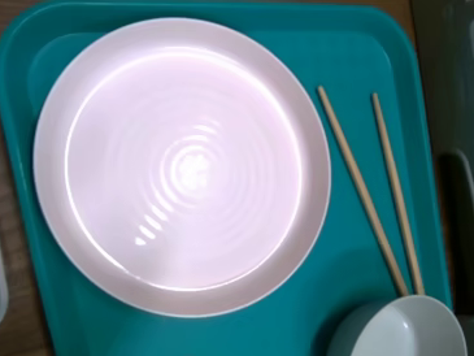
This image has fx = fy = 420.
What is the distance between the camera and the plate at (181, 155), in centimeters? 27.6 cm.
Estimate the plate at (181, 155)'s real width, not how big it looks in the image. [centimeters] 18.5 cm.
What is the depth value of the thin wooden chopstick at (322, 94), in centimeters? 32.8 cm.
